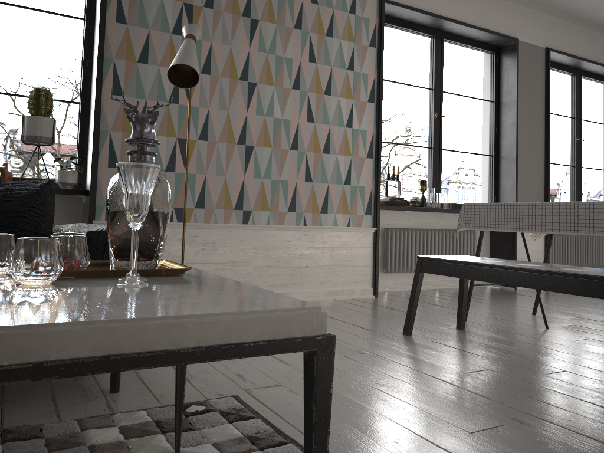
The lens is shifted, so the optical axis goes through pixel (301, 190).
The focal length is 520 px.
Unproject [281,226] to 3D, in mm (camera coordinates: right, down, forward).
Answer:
(-162, 274, 4038)

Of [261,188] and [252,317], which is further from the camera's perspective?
[261,188]

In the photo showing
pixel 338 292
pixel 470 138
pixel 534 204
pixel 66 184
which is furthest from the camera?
pixel 470 138

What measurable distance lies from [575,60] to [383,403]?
555cm

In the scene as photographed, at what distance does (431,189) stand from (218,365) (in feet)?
11.1

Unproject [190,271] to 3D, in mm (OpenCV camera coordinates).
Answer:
(-270, 194, 1260)

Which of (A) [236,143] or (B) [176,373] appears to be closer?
(B) [176,373]

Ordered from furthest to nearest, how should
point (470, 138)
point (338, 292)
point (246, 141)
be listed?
point (470, 138) > point (338, 292) > point (246, 141)

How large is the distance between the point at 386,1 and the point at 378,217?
191 centimetres

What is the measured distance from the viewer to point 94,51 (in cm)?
354

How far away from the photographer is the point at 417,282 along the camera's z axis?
2.97 metres

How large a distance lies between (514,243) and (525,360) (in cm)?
308

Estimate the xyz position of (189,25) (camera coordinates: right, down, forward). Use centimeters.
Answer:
(-62, -91, 288)

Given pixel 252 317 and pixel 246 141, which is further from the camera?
pixel 246 141

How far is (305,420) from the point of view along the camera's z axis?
794 mm

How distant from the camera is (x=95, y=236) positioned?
1.87m

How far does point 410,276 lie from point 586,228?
2474 millimetres

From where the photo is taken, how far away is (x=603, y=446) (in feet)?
5.06

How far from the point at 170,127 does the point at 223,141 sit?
1.34 ft

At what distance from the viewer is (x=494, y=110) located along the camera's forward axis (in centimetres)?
561

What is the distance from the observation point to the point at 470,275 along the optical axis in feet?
8.68

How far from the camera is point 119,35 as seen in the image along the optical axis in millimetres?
3520

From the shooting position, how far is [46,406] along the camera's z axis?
1725mm
